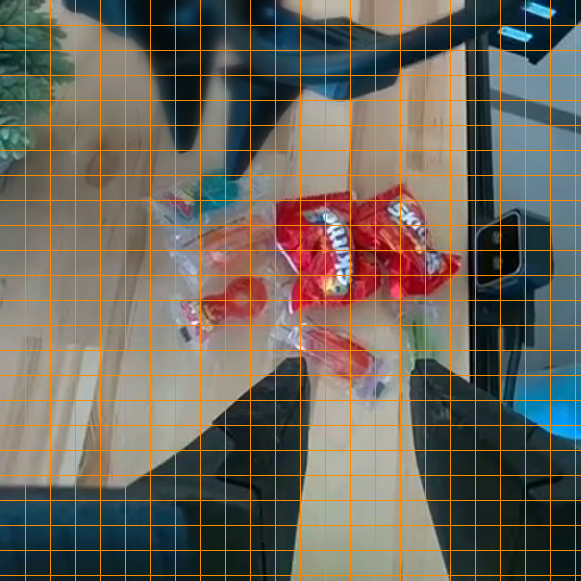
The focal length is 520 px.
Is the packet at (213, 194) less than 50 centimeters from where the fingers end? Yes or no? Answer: Yes.
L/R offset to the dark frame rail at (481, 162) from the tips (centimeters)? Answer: 11.7 right
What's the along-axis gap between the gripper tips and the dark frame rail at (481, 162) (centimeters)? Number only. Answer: 31.9
